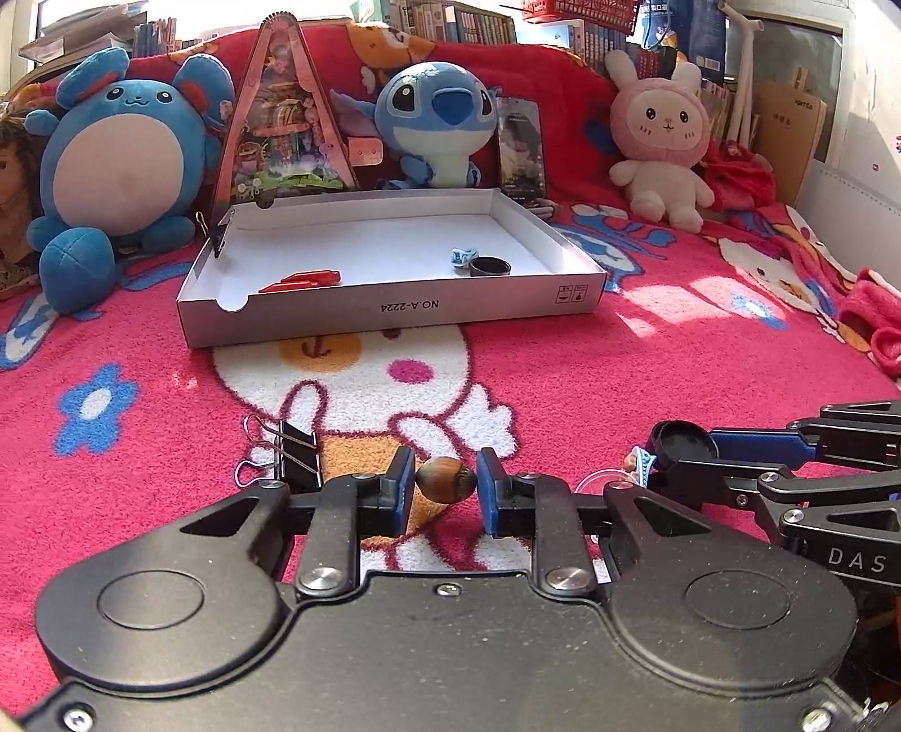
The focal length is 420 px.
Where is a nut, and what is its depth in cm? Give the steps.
Location: (446, 479)
Endpoints: (445, 456), (445, 504)
Span in the image = 504 - 456 = 48 px
Physical span ~ 1.7 cm
Depth = focal length * physical span / span in the image = 420 * 1.7 / 48 = 14.9 cm
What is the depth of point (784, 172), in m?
0.538
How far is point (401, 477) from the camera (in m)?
0.113
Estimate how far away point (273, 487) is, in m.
0.091
